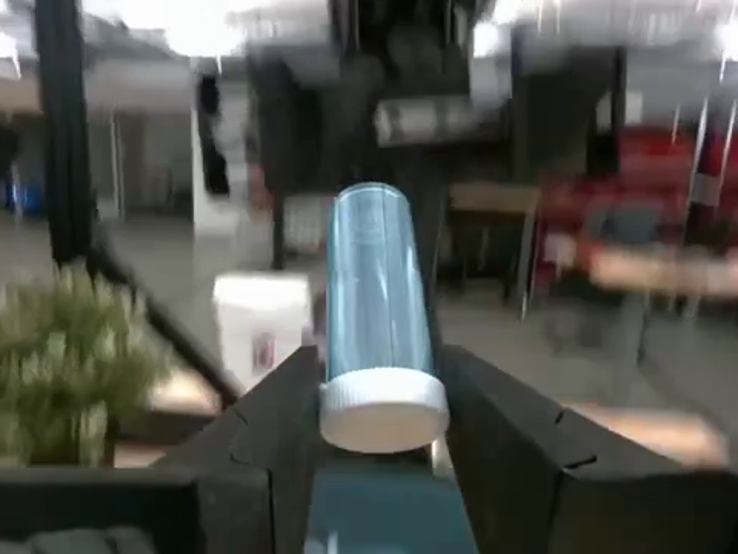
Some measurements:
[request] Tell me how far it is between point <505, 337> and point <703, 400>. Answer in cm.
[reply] around 118.7 centimetres
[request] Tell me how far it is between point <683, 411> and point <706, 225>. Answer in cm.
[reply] around 114.4 centimetres
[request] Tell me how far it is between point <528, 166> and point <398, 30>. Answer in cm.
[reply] around 8.3 centimetres
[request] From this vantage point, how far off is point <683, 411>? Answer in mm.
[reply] around 2599 millimetres
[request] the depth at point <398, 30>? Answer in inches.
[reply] around 8.7 inches
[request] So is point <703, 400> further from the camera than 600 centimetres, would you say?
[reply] no
